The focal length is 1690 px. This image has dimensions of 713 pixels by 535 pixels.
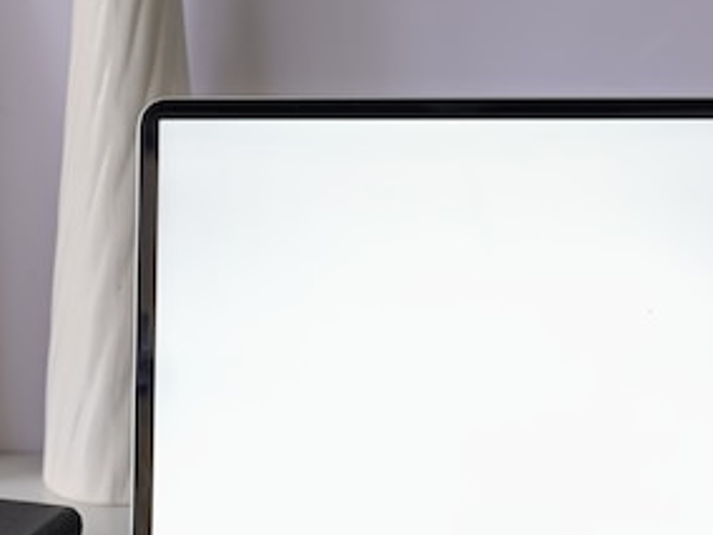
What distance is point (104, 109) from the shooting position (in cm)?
86

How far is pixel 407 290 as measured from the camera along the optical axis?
765mm

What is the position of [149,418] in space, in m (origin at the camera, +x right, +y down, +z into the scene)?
(-0.09, 0.07, 0.76)

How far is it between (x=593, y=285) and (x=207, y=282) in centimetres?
17

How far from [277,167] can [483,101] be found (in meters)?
0.10

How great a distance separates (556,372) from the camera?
2.48 feet

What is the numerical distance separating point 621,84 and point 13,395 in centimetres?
38

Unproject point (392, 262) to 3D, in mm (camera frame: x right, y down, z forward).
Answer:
(17, -2, 766)

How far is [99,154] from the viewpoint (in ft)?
2.81

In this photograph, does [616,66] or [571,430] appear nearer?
[571,430]

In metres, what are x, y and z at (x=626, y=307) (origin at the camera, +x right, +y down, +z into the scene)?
(0.12, 0.02, 0.76)

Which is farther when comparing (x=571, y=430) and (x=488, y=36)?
(x=488, y=36)

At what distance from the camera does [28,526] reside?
74 centimetres

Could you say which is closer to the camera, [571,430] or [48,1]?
[571,430]

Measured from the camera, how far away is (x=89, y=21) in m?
0.86

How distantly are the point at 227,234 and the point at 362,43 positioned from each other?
0.63 ft

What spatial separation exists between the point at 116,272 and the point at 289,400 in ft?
0.48

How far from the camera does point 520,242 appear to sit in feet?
2.50

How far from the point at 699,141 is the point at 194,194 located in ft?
0.75

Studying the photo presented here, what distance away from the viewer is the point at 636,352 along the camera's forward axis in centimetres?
75

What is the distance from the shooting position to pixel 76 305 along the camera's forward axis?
0.87m
